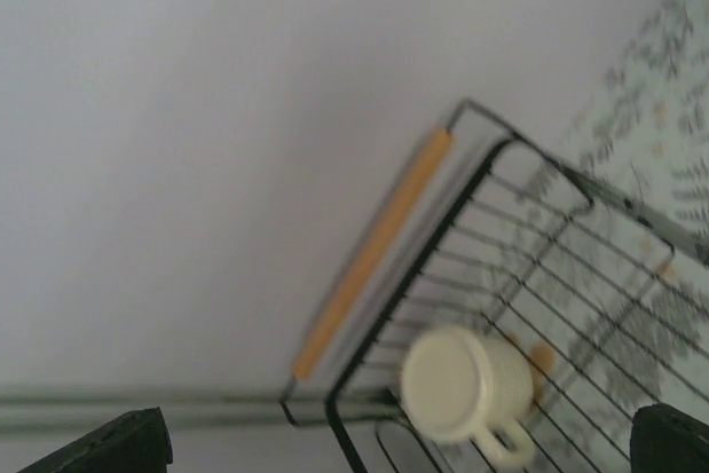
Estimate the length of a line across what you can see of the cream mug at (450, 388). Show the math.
True size ≈ 12.2 cm
Edge pixels: (399, 377), (529, 407)
Size in pixels = √((529 - 399)² + (407 - 377)²) = 133 px
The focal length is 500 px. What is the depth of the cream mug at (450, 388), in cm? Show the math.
Depth = focal length × true size / size in pixels = 500 × 12.2 / 133 = 45.9 cm
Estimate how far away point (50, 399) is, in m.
0.396
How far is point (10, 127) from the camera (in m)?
0.282
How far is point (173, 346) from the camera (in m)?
0.436
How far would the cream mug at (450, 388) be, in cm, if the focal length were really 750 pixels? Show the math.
Depth = focal length × true size / size in pixels = 750 × 12.2 / 133 = 68.8 cm
